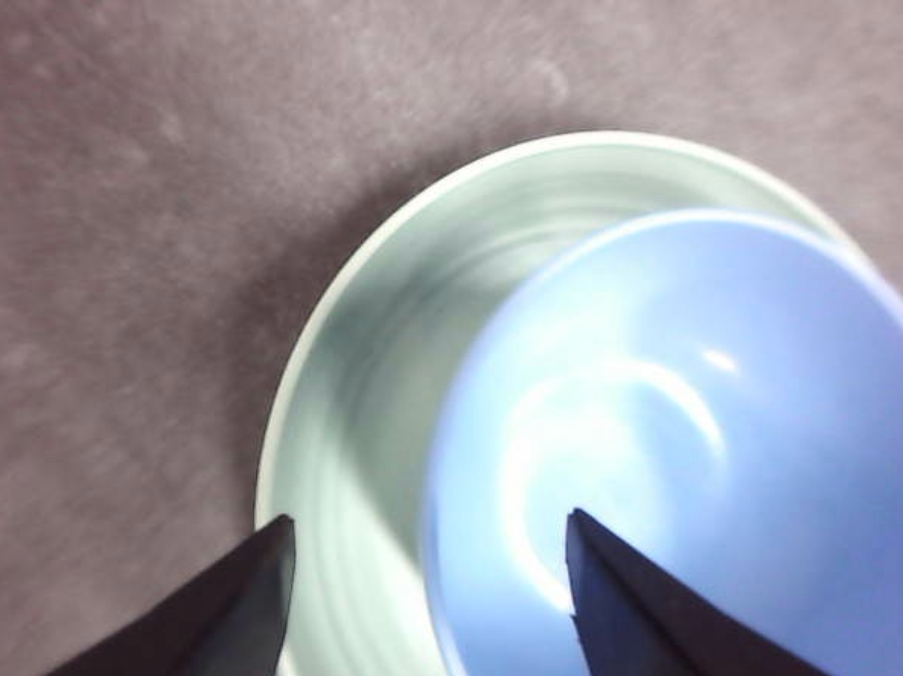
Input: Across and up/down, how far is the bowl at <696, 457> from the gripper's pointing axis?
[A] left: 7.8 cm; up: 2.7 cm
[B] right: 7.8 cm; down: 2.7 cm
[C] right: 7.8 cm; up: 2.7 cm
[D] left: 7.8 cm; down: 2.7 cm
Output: B
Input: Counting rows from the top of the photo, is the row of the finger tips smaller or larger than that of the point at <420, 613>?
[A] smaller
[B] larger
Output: A
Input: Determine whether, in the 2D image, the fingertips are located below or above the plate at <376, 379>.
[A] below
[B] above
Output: A
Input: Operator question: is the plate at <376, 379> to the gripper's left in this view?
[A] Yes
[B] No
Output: A
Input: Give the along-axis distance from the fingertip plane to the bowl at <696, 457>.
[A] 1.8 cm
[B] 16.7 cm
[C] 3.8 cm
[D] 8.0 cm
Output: D
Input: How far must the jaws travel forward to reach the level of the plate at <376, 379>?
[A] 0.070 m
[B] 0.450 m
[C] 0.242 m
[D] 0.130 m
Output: A
